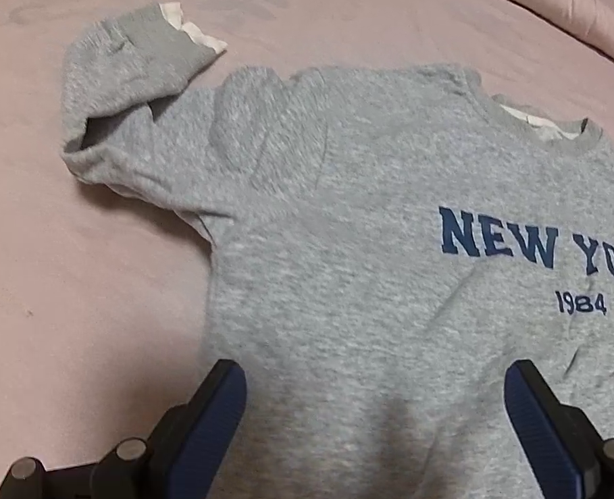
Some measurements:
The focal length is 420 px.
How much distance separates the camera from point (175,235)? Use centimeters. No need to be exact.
About 21 cm from the camera.
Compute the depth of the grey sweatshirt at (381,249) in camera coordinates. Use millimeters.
217 mm from the camera.
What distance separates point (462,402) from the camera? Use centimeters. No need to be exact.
Roughly 18 cm.
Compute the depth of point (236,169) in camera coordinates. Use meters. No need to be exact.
0.24 m, roughly.
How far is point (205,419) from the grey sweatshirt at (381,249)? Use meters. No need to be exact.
The distance is about 0.15 m.
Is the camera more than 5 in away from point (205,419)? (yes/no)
No.
